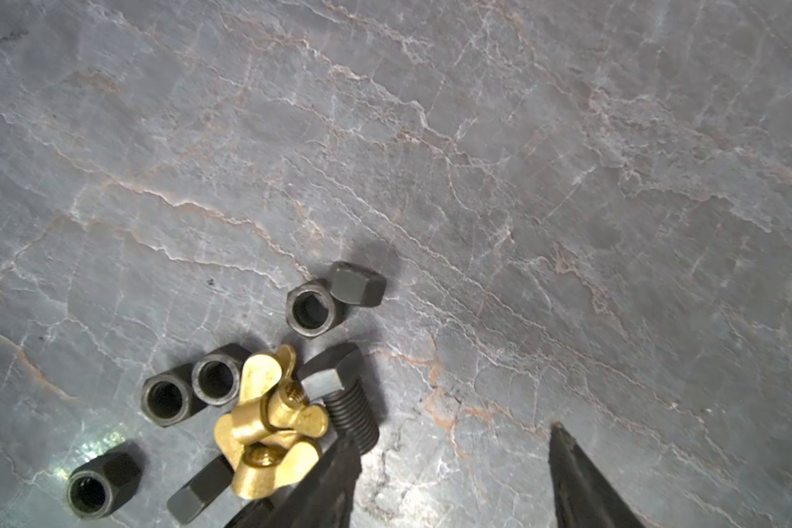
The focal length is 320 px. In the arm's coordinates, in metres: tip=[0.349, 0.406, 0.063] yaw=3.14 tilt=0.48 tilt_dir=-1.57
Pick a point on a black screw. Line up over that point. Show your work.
Black screw: at (343, 399)
Going straight down, the gripper lands at: (456, 397)
Gap right in the image ≈ -0.045 m
Gap up in the image ≈ 0.005 m
Image right, in the arm's axes = (cos(yaw), sin(yaw)) = (cos(3.14), sin(3.14)) = (-1.000, 0.002)
Image up, in the arm's axes = (-sin(yaw), cos(yaw)) = (-0.002, -1.000)
Move = gap right × image right + gap up × image up = -0.045 × (-1.000, 0.002) + 0.005 × (-0.002, -1.000) = (0.045, -0.005) m
New position = tip + move = (0.349, 0.406) + (0.045, -0.005) = (0.394, 0.401) m
Distance to move = √(0.045² + (-0.005)²) = 0.045 m
Already lined up (within 0.02 m)? 0.045 ≥ 0.02, so no
